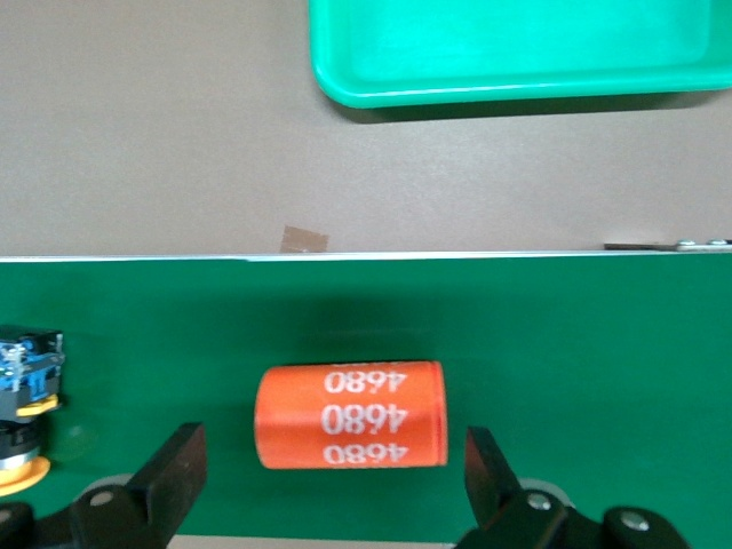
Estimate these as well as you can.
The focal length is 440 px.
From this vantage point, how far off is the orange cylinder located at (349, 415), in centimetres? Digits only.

17.6

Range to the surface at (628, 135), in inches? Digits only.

10.5

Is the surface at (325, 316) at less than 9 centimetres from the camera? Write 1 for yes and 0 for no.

0

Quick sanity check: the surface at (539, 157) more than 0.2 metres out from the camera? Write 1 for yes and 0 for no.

1

